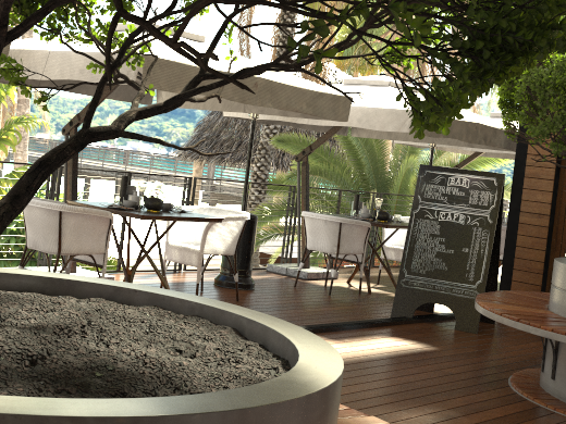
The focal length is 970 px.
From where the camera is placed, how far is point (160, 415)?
5.48ft

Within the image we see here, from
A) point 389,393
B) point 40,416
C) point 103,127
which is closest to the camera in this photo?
point 40,416

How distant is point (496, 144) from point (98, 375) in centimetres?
856

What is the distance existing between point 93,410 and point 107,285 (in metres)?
1.41

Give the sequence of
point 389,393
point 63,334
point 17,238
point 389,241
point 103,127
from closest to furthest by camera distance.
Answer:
point 63,334, point 103,127, point 389,393, point 389,241, point 17,238

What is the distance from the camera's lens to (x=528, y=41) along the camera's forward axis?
6.21ft

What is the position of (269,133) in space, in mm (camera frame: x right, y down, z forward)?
(-251, -1441, 17564)

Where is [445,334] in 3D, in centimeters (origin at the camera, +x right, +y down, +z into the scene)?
(135, 101, 823)

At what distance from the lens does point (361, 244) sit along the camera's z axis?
997 cm

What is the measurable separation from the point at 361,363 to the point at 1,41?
5044 millimetres

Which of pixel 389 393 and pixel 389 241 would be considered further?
pixel 389 241

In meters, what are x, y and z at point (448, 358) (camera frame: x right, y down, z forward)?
(1.20, 1.06, 7.18)

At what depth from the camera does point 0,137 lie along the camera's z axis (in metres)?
13.7

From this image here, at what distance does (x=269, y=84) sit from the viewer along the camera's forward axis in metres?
7.16

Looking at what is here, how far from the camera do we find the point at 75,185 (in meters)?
8.39

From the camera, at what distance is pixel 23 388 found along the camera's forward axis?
1.82 meters

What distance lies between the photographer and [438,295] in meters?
8.65

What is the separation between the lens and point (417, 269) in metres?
8.76

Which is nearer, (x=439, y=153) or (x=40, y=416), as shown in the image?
(x=40, y=416)

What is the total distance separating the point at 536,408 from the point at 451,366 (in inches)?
38.7

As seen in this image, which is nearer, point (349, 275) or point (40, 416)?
point (40, 416)

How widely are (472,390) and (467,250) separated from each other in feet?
8.58

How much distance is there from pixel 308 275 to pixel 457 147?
2963 mm
